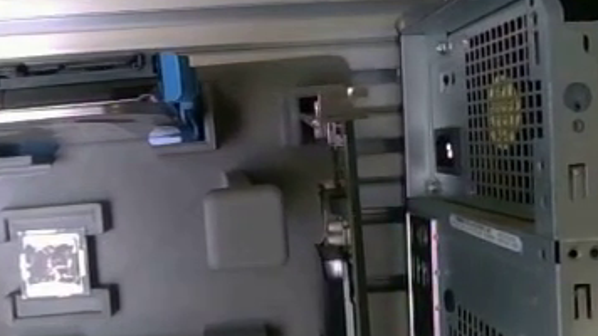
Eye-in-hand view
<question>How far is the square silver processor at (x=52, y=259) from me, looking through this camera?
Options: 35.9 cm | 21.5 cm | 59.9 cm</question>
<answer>35.9 cm</answer>
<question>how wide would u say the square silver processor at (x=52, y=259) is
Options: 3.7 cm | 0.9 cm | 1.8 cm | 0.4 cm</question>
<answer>3.7 cm</answer>
